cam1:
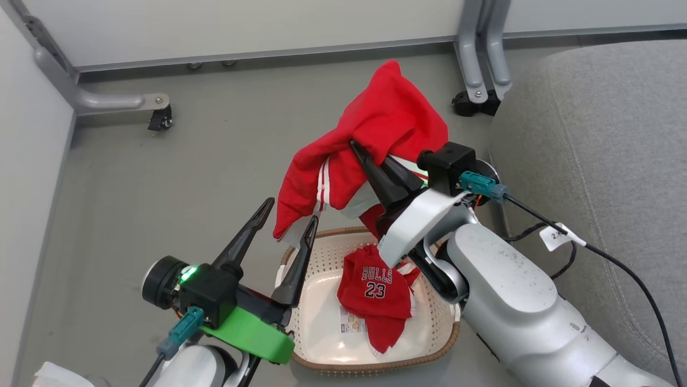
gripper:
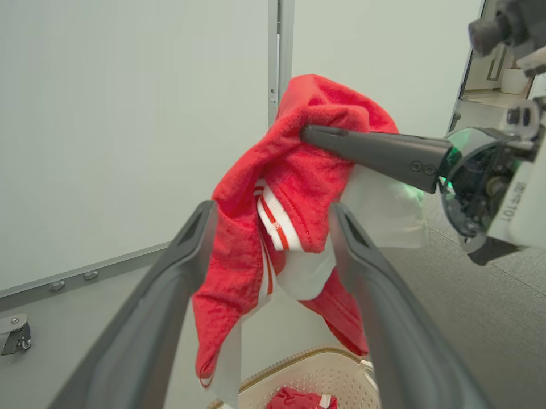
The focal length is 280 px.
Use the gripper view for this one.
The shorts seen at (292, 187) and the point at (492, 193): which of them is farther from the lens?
shorts seen at (292, 187)
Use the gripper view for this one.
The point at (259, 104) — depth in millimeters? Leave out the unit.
810
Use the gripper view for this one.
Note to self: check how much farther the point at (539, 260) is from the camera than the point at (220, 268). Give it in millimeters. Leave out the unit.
220
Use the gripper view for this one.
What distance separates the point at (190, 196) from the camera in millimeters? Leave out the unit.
818
